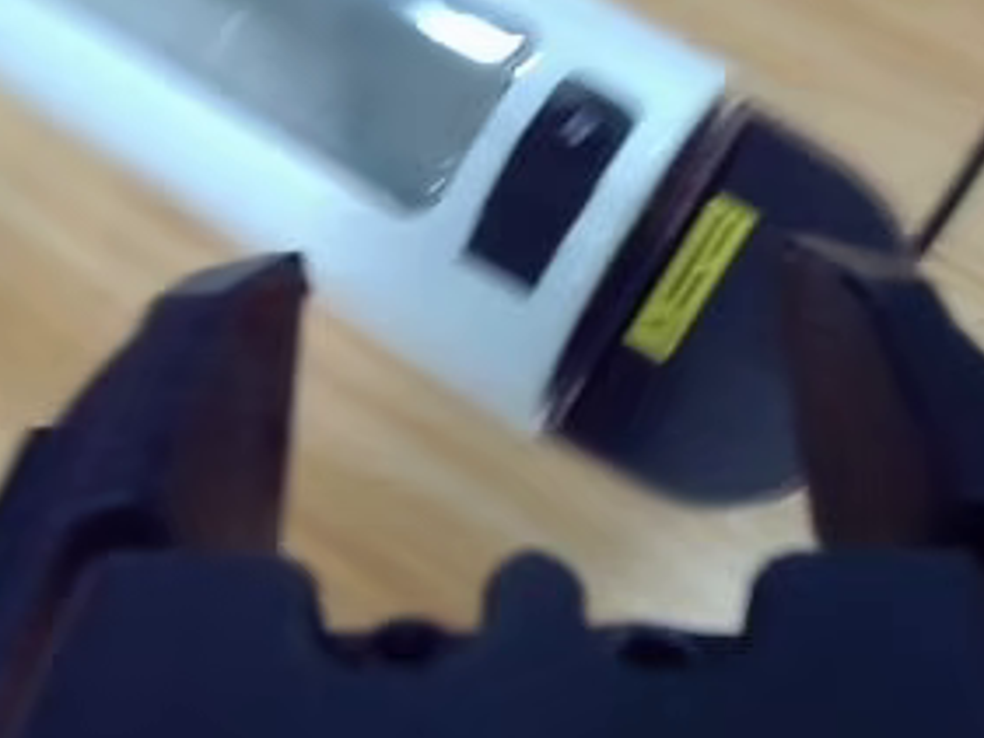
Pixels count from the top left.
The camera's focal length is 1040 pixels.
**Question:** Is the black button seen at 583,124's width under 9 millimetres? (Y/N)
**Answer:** N.

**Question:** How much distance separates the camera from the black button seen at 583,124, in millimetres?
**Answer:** 228

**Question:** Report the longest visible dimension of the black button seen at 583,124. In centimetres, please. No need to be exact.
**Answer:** 4

